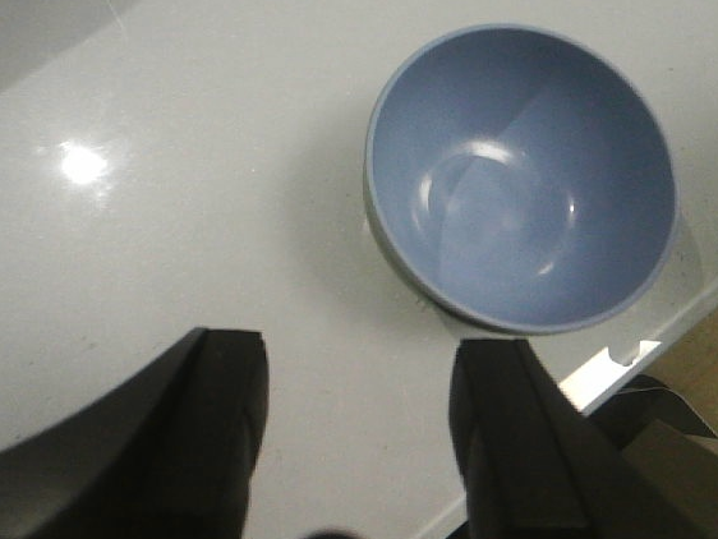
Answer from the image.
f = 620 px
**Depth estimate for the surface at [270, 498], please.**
30.1cm

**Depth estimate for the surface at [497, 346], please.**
10.9cm

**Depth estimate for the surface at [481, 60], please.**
28.0cm

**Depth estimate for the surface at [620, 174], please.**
28.6cm

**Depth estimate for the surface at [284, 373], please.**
31.1cm

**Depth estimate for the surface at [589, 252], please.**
29.3cm

